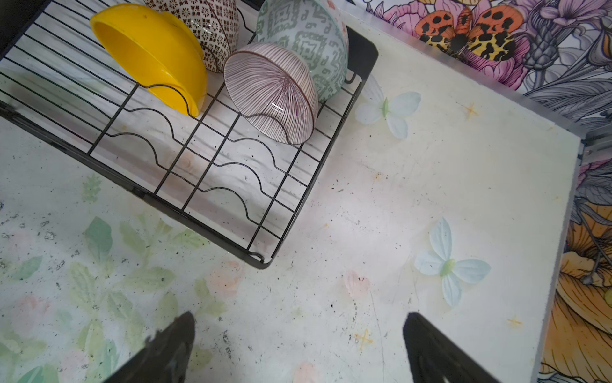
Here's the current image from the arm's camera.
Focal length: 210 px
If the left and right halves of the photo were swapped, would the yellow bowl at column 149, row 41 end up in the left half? No.
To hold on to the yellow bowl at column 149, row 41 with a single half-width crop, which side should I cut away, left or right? Right.
